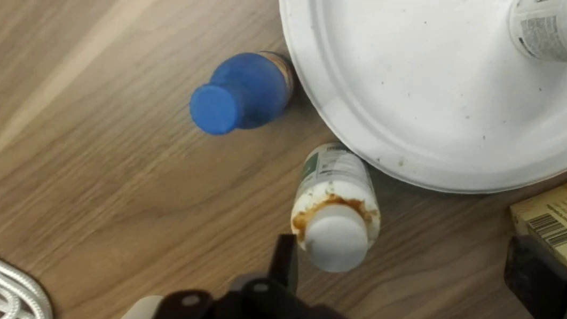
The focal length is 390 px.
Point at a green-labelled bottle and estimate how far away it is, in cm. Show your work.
Pixel: (336, 208)
Endpoints: (295, 197), (380, 220)
Span in pixels = sqrt((380 - 295)**2 + (220 - 197)**2) = 88 px
Physical span ~ 4.0 cm
Depth = focal length * physical span / span in pixels = 390 * 4.0 / 88 = 17.7 cm
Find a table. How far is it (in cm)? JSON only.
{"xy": [147, 214], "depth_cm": 26.1}
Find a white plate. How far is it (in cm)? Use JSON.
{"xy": [440, 117], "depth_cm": 23.3}
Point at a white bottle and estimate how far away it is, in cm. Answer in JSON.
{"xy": [552, 32], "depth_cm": 17.4}
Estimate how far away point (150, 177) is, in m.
0.252
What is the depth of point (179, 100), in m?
0.234
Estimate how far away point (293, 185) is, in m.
0.252
